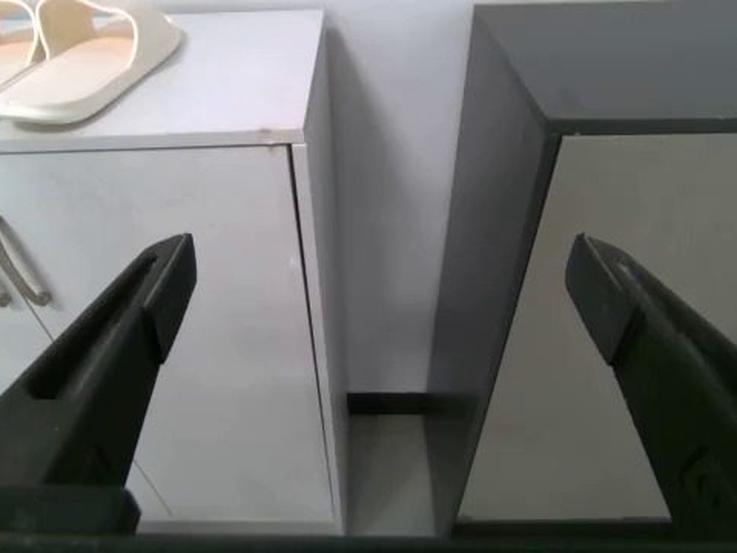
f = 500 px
Estimate the real-world distance between point 137,186 and point 71,139. In m, please. Answer in a sentence.
Answer:
The straight-line distance between point 137,186 and point 71,139 is 0.063 m.
Estimate the real-world distance between point 625,208 and point 77,286. In m, please. Answer in a sentence.
Answer:
The straight-line distance between point 625,208 and point 77,286 is 0.548 m.
Estimate the real-world distance between point 16,243 and point 243,175. In m, please. Answer in a sentence.
Answer:
The straight-line distance between point 16,243 and point 243,175 is 0.254 m.
Check which of point 77,286 and point 243,175 is farther from the camera. Answer in a sentence.
Answer:
Given point 77,286 and point 243,175, the farther one from the lens is point 77,286.
How far away does point 71,139 sit from the point where this was shot? In m, please. Answer in a sentence.
Answer:
Point 71,139 lies at roughly 0.402 m from the camera.
Is point 625,208 in front of point 224,516, as seen from the camera?
Answer:
yes
does point 16,243 sit further than 0.3 m away from the lens
Answer:
yes
